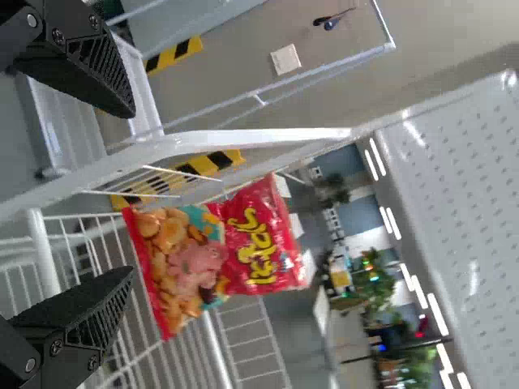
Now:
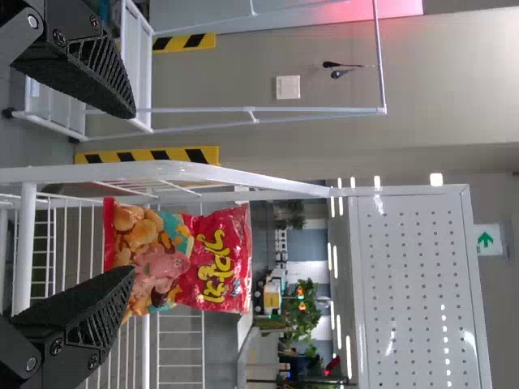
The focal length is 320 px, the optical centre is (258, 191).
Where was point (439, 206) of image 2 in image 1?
[483, 106]
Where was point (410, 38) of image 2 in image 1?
out of view
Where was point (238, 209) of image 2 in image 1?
[263, 181]
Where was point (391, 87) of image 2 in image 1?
[392, 19]
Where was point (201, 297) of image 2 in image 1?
[251, 281]
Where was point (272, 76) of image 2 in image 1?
[266, 55]
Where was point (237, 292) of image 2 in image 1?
[287, 267]
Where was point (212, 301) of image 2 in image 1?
[264, 282]
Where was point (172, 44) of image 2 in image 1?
[162, 60]
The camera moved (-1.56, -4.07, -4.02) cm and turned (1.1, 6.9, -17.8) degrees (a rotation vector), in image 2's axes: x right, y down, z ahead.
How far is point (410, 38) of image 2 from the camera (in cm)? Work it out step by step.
Same point in image 1: out of view, so can't triangulate
Depth: about 156.6 cm
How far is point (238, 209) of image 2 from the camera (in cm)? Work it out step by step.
Same point in image 1: (263, 181)
Lens distortion: small
Corrected for the turn = (263, 181) rotated by (-1.1, -6.9, 17.8) degrees = (227, 183)
Disparity in y = 183 - 209 = -26 px
Pixels from centre = 183 - 191 = -8 px
Depth = (focal length * move down - pixels from centre * move ahead) / disparity = (320 * (-4.07) - (-8) * (-4.02)) / (-26) = (-1302.4 - 32.16) / (-26) = -1334.56 / (-26) = 51.3 cm
